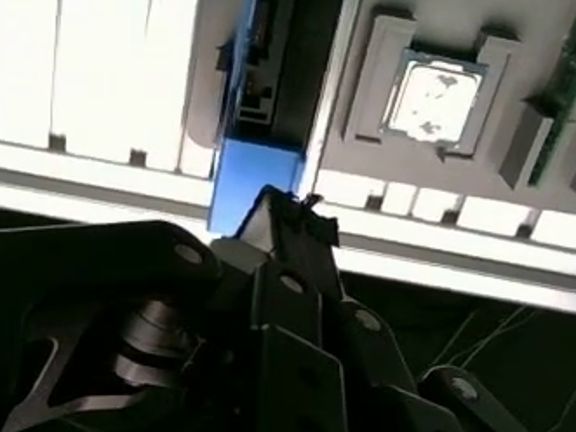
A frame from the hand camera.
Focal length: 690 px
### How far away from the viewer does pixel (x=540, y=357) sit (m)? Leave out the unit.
1.441

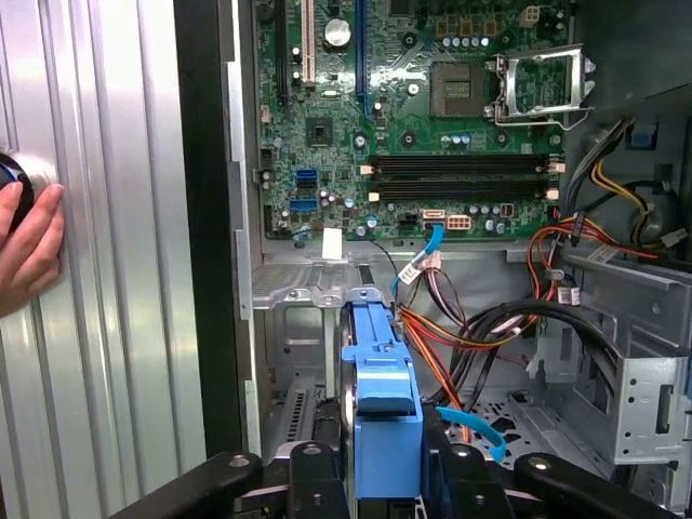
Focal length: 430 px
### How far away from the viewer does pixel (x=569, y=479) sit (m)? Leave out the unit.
0.099

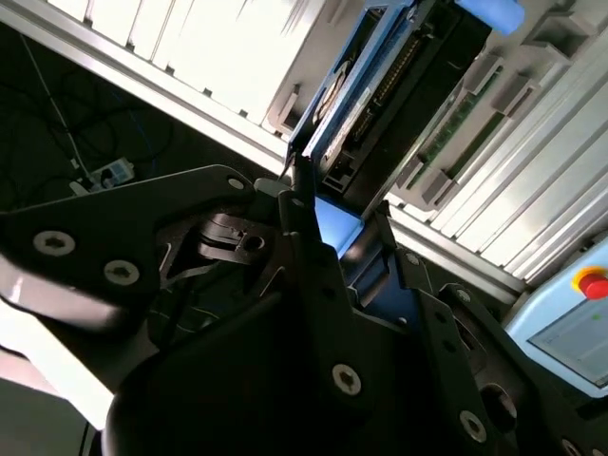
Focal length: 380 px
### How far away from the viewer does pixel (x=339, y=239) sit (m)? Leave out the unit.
0.145

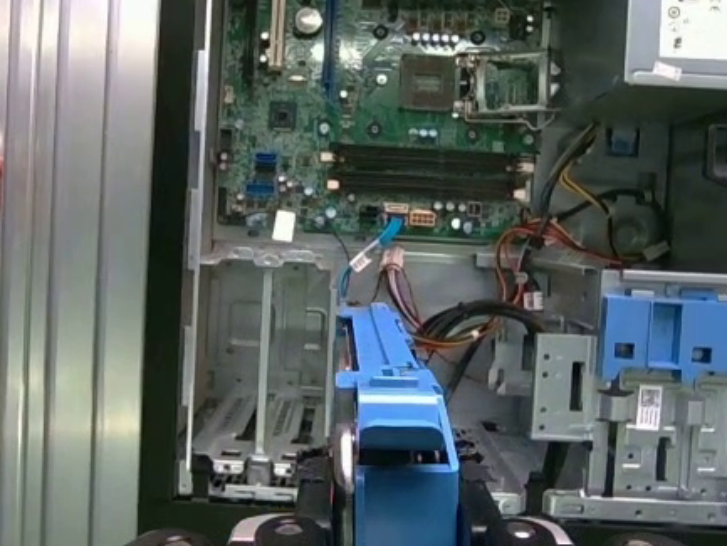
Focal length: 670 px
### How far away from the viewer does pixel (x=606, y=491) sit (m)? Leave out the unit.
0.382

